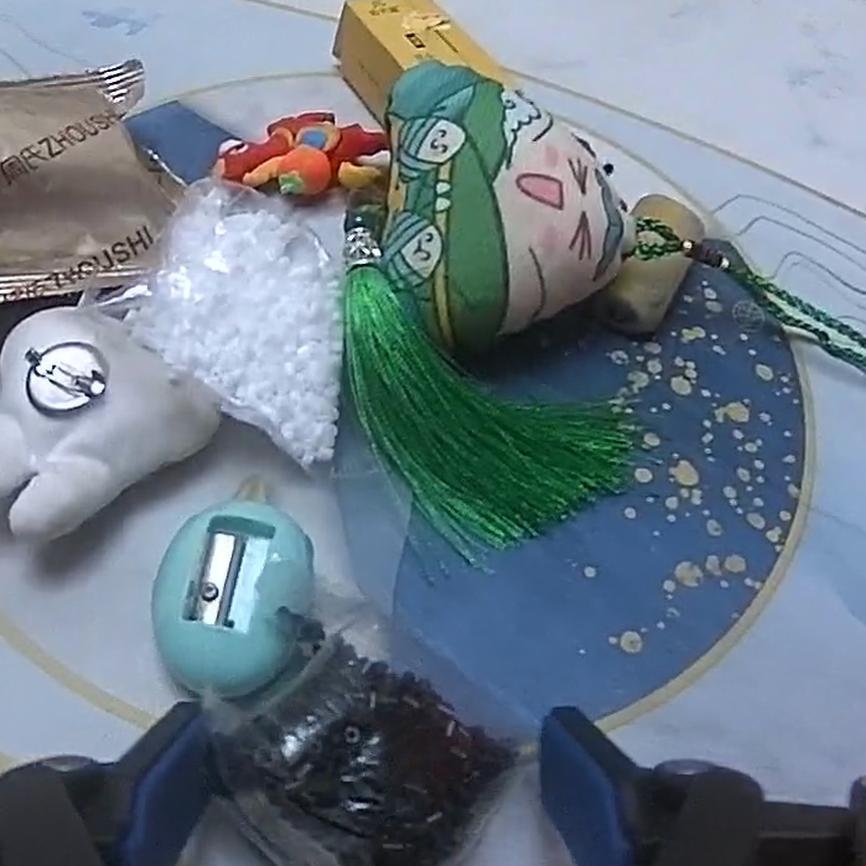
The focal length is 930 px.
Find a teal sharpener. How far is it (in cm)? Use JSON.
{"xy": [233, 584], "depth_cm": 17.3}
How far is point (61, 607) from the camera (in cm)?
18.9
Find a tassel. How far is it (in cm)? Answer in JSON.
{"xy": [496, 472], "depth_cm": 20.9}
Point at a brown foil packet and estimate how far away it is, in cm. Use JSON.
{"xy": [41, 192], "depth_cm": 20.8}
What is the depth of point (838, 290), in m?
0.27
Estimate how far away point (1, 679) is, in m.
0.18
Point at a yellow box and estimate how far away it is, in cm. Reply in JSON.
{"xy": [385, 36], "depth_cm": 27.0}
